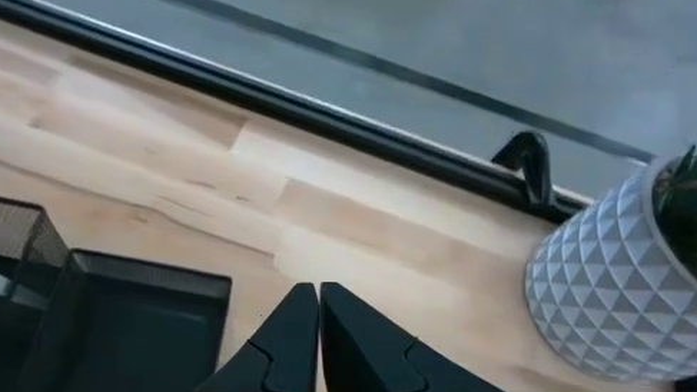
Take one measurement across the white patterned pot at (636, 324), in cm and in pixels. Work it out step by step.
Physical size: about 12.4 cm
Edge pixels: (585, 210), (668, 379)
Size in the image = sqrt((668 - 585)^2 + (379 - 210)^2) = 188 px
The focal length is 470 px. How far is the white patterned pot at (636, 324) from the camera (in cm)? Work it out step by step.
Distance from the camera = focal length * physical size / size in the image = 470 * 12.4 / 188 = 31.0 cm
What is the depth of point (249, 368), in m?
0.07
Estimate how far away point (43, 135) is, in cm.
38.6
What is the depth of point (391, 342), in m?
0.07
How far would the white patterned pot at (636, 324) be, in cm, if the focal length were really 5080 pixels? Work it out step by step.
Distance from the camera = focal length * physical size / size in the image = 5080 * 12.4 / 188 = 335.1 cm
